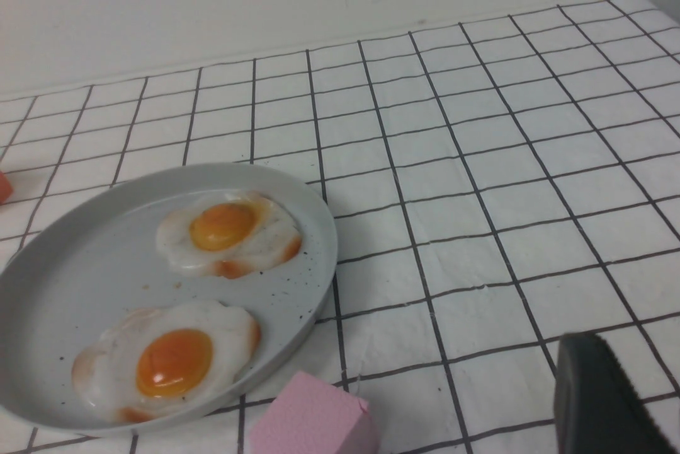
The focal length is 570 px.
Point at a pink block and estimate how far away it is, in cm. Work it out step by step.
Location: (312, 419)
Endpoints: (265, 412), (371, 412)
Size in the image = 371 - 265 = 106 px
Real size ≈ 4.1 cm
Depth = focal length · real size / size in the image = 570 · 4.1 / 106 = 22.0 cm
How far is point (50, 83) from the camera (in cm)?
51.8
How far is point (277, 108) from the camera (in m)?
0.459
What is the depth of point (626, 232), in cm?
32.2
